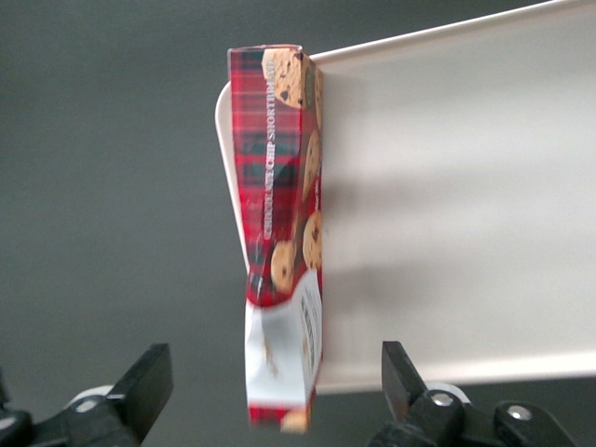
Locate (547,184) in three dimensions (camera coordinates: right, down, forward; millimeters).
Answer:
(151, -27, 220)

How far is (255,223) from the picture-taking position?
0.18 metres

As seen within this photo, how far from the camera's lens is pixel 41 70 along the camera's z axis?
26.0 cm

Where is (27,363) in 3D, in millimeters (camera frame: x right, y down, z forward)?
(-240, 119, 316)

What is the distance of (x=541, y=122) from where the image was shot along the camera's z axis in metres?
0.21

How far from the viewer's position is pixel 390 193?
0.23 metres

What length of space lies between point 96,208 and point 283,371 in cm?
19.3

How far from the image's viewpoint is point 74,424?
9.6 centimetres

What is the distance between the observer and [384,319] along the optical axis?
9.96 inches

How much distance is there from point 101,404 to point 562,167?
259 mm

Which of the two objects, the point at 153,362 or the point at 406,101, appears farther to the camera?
the point at 406,101

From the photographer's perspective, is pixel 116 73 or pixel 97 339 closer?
pixel 116 73

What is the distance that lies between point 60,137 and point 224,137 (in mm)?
130

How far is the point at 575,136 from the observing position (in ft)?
0.70

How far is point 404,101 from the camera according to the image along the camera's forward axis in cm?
22.4

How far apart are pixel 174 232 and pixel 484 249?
216mm

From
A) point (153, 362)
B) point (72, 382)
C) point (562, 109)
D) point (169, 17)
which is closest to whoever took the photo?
point (153, 362)

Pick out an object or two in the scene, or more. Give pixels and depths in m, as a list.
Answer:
- red cookie box [277,177]: 0.174 m
- tray [465,205]: 0.230 m
